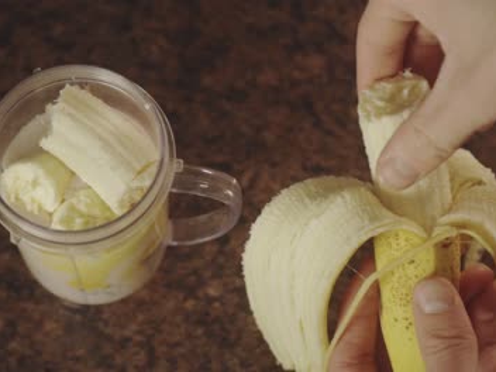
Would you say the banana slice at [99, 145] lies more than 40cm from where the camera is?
Yes.
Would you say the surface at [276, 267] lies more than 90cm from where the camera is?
No.
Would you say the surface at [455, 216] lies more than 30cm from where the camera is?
Yes.
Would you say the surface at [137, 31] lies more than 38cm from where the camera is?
Yes.
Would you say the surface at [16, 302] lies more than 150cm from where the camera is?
No.
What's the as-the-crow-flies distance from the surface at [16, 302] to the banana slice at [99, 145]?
11.4cm.
